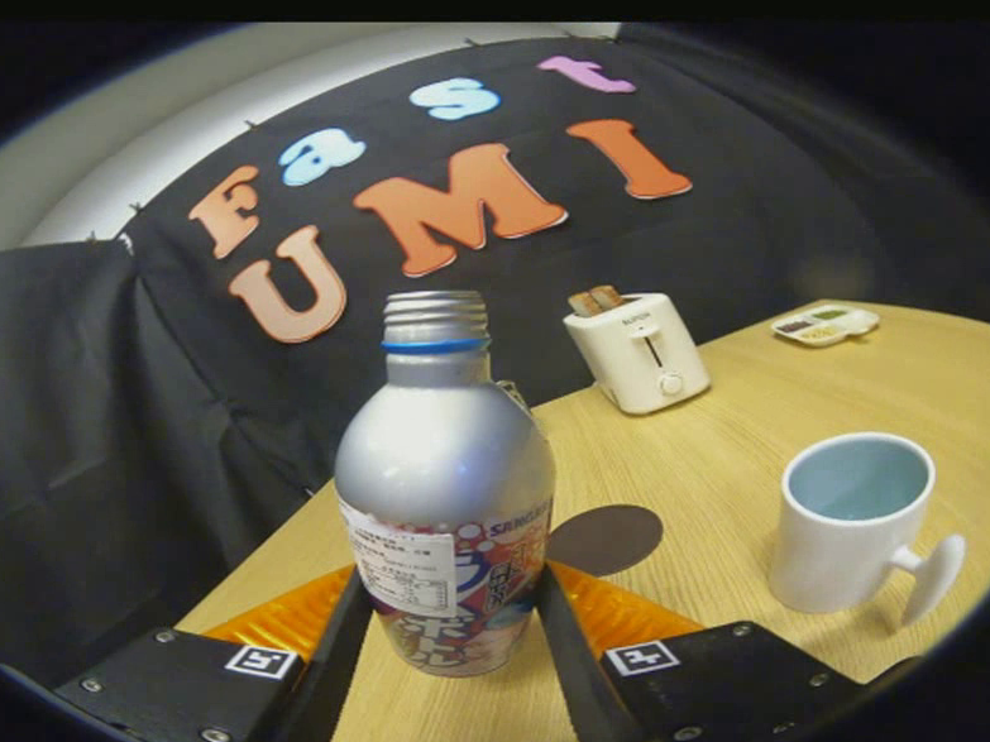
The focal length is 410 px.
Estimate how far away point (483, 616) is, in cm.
11.3
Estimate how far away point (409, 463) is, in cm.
9.7
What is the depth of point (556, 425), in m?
0.551
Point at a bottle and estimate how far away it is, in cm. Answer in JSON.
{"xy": [444, 464], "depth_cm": 9.6}
